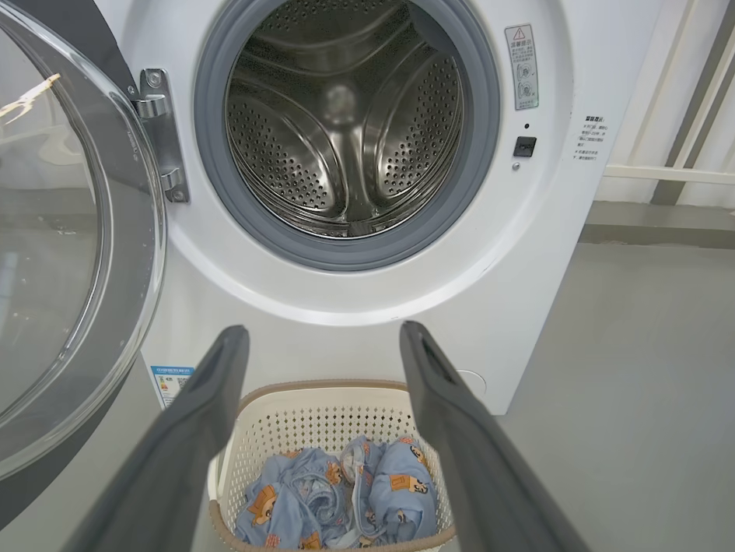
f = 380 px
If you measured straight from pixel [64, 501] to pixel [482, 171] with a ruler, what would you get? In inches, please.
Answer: 27.4 inches
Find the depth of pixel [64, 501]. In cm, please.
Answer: Close to 48.5 centimeters.
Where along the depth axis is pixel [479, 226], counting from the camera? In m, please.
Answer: Around 0.480 meters.
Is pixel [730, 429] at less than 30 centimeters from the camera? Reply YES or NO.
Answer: NO
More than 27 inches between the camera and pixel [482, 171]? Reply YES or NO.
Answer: NO
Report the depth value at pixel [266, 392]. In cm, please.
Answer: 52.4 centimeters.
